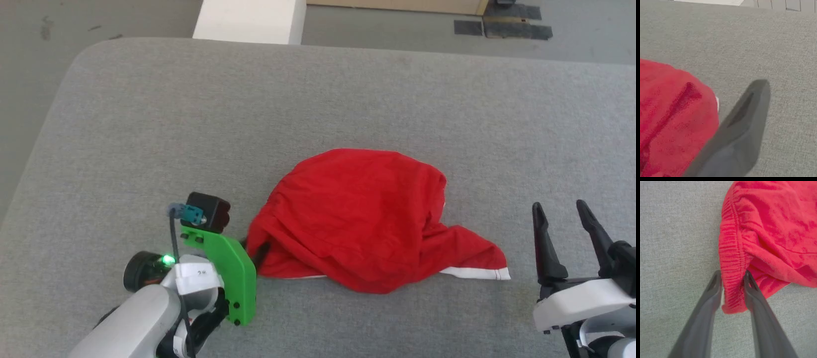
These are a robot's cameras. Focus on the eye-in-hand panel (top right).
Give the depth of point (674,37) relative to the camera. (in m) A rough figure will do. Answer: 0.38 m
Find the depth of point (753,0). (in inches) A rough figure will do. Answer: 38 in
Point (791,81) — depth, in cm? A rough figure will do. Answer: 28 cm
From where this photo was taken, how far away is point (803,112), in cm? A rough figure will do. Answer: 25 cm
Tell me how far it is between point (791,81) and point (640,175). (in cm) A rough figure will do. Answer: 14 cm
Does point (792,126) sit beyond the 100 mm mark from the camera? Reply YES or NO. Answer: YES
